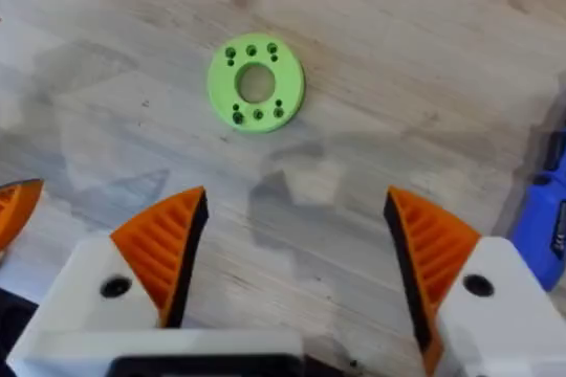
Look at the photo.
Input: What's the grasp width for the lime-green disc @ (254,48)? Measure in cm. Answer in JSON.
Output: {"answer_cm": 8.8}
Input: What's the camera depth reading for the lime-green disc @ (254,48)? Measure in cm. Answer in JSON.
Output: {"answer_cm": 35.6}
